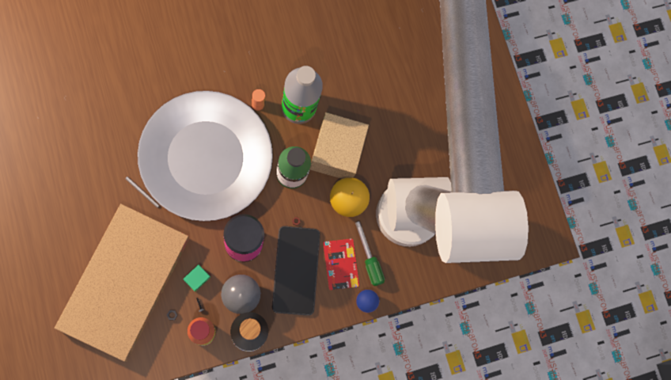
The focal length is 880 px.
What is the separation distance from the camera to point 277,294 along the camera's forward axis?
1.521 metres

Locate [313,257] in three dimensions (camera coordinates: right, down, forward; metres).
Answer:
(-0.038, 0.119, 1.540)

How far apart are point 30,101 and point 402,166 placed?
0.673m

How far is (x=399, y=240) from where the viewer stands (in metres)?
1.537

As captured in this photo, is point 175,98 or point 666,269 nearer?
point 175,98

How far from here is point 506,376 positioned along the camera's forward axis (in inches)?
93.96

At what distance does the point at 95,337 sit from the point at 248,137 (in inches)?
17.01

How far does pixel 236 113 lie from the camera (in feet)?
5.147

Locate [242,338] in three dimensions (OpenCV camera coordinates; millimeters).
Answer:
(-142, 226, 1335)

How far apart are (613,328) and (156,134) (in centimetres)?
149.4

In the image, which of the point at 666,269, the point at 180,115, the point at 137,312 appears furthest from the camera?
the point at 666,269

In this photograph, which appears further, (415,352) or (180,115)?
(415,352)

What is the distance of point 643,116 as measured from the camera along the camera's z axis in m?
2.577

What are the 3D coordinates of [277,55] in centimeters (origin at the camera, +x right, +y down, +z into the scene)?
(-10.7, -24.9, 161.4)

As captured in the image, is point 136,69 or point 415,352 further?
point 415,352

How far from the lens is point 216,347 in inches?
59.10

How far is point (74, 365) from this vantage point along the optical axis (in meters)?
1.471

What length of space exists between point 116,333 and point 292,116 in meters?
0.478

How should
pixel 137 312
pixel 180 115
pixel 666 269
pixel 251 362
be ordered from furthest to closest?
1. pixel 666 269
2. pixel 251 362
3. pixel 180 115
4. pixel 137 312

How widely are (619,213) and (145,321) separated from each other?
60.94 inches

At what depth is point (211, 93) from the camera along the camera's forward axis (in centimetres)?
156.2

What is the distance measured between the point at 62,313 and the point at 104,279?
8.5 cm

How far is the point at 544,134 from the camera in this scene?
99.75 inches
